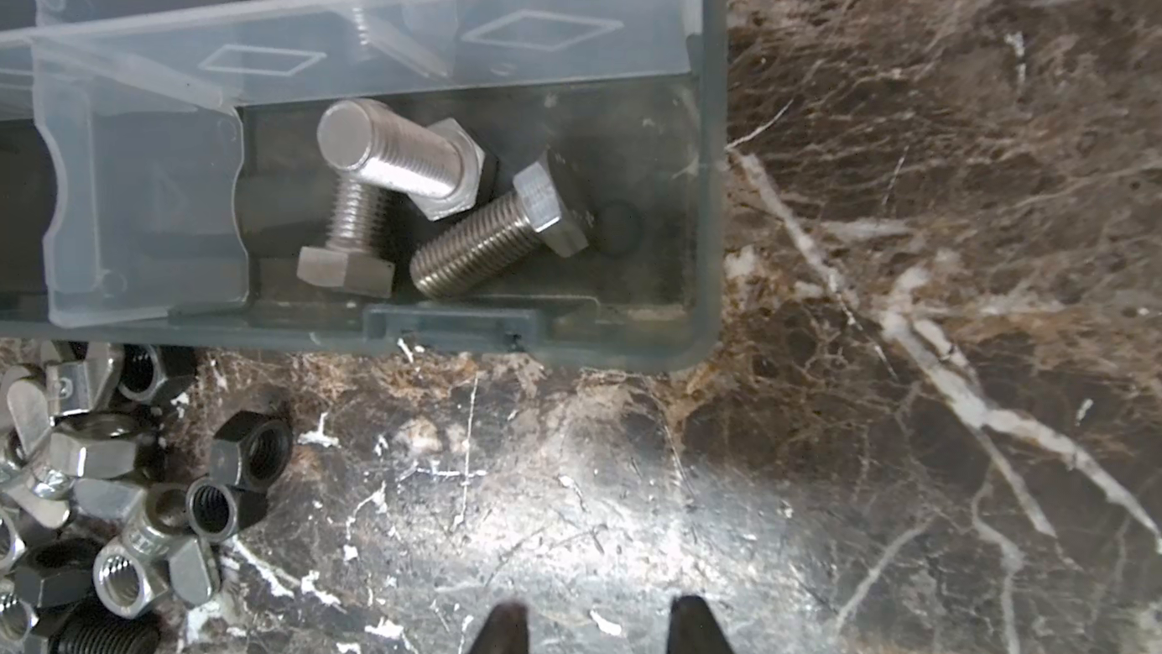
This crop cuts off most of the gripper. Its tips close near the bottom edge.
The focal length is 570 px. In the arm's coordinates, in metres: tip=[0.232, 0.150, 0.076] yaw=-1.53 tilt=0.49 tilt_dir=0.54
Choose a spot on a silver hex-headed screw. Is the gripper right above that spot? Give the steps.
Silver hex-headed screw: pixel (429, 163)
Going straight down, the gripper lands at: (653, 491)
Gap right in the image ≈ -0.049 m
Gap up in the image ≈ 0.081 m
Image right, in the arm's axes = (cos(yaw), sin(yaw)) = (cos(-1.53), sin(-1.53)) = (0.041, -0.999)
Image up, in the arm's axes = (-sin(yaw), cos(yaw)) = (0.999, 0.041)
Move = gap right × image right + gap up × image up = -0.049 × (0.041, -0.999) + 0.081 × (0.999, 0.041) = (0.079, 0.052) m
Goal = tip + move = (0.232, 0.150) + (0.079, 0.052) = (0.311, 0.202) m
Length of the move = √(0.079² + 0.052²) = 0.095 m
Lined up (within 0.02 m)? 0.095 ≥ 0.02, so no
